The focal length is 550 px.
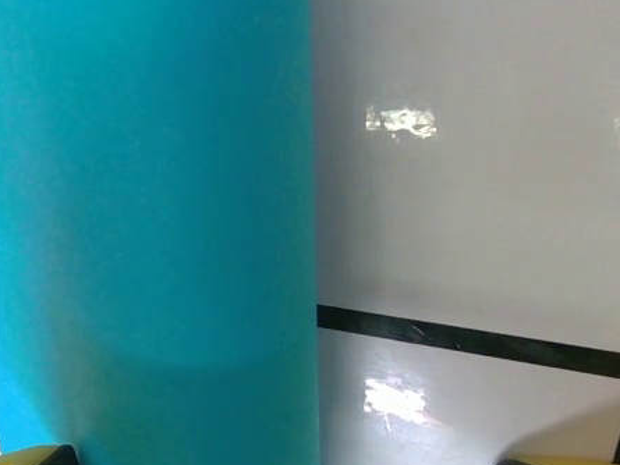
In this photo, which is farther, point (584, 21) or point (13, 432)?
point (13, 432)

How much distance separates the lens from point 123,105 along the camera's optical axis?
6.1 cm

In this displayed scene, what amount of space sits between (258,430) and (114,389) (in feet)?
0.071

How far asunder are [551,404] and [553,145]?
0.036 m

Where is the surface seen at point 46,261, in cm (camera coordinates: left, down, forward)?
(3.7, 0.4, 7.6)

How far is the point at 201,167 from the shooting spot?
6.3 centimetres

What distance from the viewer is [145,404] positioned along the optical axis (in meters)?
0.075

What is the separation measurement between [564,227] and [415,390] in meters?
0.032

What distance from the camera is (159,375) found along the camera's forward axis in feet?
0.238

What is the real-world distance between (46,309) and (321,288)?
0.136ft

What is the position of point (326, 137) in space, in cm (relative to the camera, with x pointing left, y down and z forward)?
(-0.2, -1.3, 7.6)

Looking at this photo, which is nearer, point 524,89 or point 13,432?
point 524,89

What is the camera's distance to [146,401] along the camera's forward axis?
75 mm

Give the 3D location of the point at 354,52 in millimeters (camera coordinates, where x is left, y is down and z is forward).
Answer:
(-6, -23, 71)

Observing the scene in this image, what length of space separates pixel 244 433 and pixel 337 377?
0.018m

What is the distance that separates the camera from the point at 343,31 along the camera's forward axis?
7.1cm

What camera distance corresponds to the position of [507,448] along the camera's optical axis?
8.1 centimetres

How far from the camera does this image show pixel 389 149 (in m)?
0.074

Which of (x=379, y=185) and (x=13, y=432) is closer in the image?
(x=379, y=185)

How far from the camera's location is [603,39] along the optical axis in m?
0.063

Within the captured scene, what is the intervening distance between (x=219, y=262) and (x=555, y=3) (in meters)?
0.048
